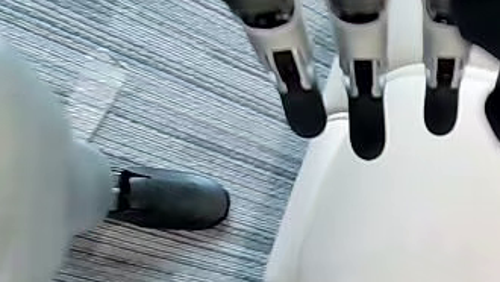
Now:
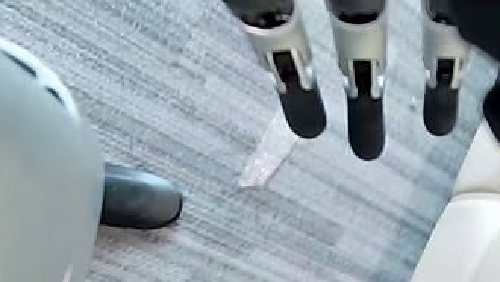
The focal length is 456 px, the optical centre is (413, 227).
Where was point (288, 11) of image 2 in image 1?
on the gripper
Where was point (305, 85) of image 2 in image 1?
on the gripper
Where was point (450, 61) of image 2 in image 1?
on the gripper
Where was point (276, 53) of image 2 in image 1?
on the gripper
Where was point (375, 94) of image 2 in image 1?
on the gripper
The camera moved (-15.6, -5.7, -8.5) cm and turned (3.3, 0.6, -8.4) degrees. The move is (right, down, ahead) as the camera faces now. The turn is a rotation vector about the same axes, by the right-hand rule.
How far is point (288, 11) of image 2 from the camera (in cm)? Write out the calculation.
In image 1: it moves with the camera, so can't triangulate
Estimated depth ≈ 12.2 cm
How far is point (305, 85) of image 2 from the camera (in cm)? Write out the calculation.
In image 1: it moves with the camera, so can't triangulate
Estimated depth ≈ 15.8 cm
